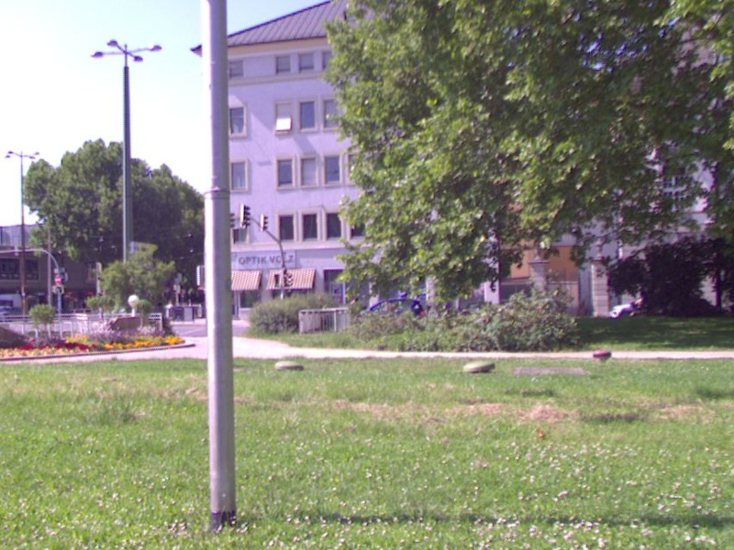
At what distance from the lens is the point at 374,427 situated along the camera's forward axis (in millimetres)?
7672

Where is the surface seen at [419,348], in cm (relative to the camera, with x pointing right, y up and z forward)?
(132, -190, 2453)

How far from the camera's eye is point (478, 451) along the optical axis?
22.4ft

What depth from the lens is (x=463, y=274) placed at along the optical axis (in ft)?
89.8

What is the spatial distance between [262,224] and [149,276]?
75.8 feet

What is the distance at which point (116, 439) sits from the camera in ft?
24.1

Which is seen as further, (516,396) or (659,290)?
(659,290)

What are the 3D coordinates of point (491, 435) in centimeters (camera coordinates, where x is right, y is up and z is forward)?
(95, -123, 736)

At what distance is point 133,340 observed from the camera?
2697 cm

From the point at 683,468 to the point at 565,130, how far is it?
20.7 metres

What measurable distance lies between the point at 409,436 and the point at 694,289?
31.3 meters

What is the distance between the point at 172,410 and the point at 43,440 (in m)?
1.62

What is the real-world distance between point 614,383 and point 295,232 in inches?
1977

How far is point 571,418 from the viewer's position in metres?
8.23

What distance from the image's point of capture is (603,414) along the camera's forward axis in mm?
8469

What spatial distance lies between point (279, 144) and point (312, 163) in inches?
103

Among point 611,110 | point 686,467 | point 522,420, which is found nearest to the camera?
point 686,467

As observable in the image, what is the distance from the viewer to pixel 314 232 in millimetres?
67727

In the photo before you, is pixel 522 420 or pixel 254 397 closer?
pixel 522 420

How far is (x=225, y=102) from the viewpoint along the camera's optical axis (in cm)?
518

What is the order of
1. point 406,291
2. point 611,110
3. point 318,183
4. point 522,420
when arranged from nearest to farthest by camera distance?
point 522,420
point 611,110
point 406,291
point 318,183

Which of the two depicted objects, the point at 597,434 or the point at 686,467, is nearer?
the point at 686,467

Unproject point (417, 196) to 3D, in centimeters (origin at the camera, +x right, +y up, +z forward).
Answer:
(139, 222, 2742)
